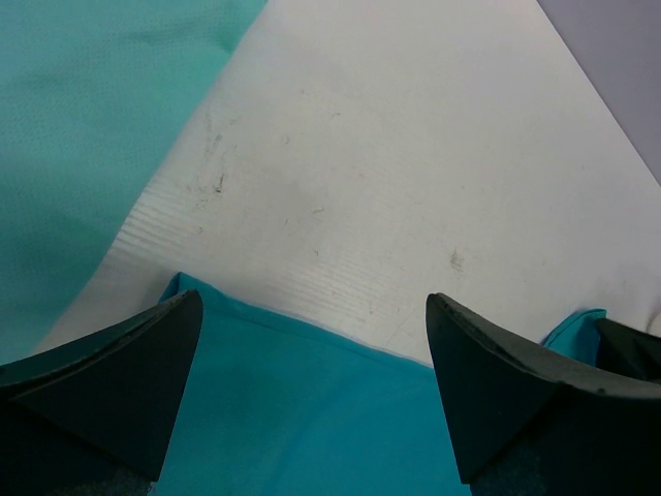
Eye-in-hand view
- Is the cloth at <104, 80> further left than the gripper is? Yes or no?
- yes
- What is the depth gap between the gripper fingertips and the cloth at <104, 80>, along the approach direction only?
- approximately 51 millimetres
